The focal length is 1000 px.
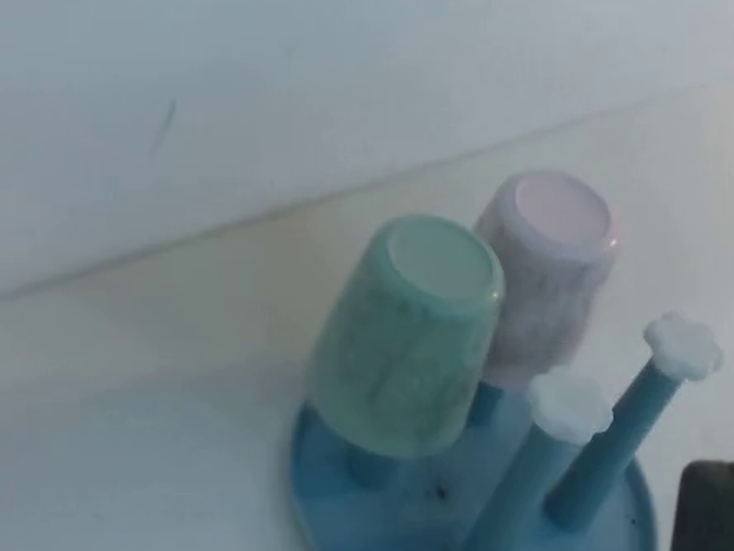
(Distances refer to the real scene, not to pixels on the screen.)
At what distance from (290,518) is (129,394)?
0.353 feet

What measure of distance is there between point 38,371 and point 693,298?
0.423 meters

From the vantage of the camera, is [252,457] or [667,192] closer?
[252,457]

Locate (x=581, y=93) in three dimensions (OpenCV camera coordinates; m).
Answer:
(0.160, -0.137, 0.752)

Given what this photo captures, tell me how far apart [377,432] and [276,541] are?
0.280 ft

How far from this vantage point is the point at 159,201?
0.562 metres

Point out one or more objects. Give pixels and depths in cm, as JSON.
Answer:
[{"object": "stand", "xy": [339, 520], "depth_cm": 49.6}]

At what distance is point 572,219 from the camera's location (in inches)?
17.62

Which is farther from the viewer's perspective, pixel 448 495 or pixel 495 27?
pixel 495 27

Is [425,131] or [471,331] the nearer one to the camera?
[471,331]

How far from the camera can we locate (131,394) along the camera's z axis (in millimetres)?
522

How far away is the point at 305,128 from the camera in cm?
59.0

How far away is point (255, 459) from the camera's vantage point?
51.1cm

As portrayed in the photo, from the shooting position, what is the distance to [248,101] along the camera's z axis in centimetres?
54.6

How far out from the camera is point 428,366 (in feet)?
1.361

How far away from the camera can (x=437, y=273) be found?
409 millimetres

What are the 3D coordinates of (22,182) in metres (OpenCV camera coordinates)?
(-0.170, -0.046, 0.494)

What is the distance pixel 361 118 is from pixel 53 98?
20.7 cm
